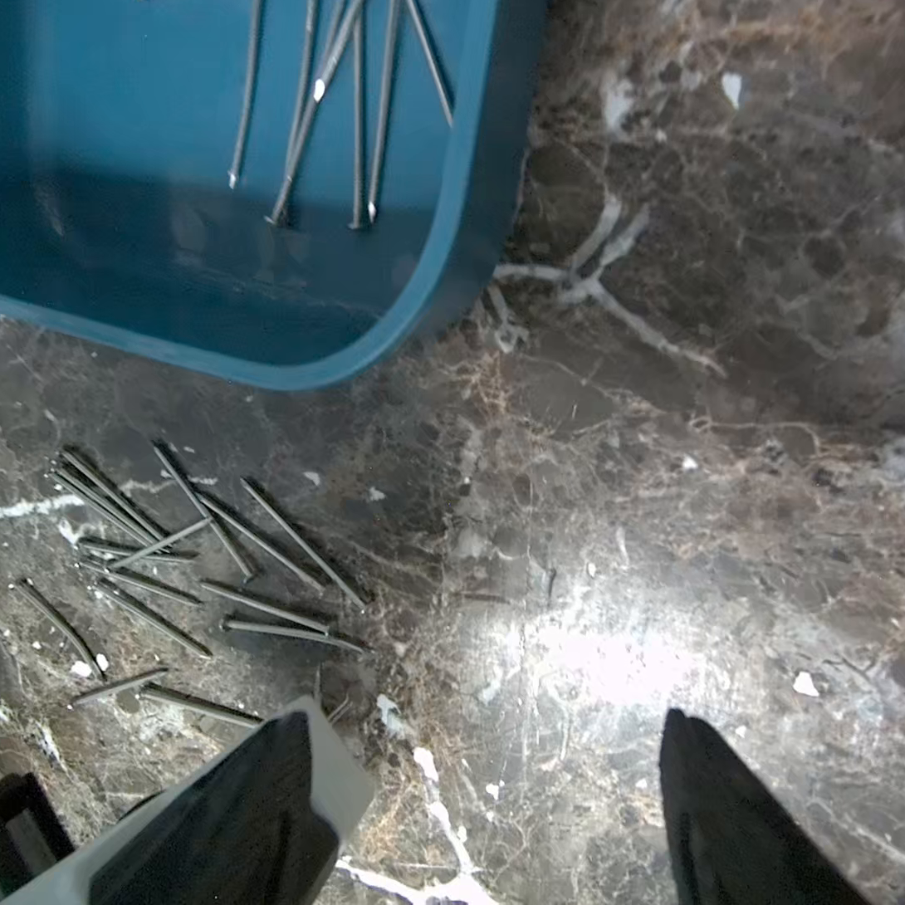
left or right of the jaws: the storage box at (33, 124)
Left.

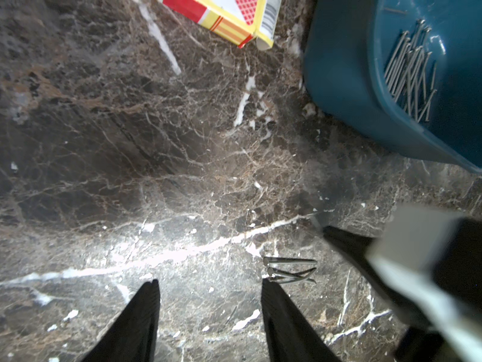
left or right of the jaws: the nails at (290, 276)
Right.

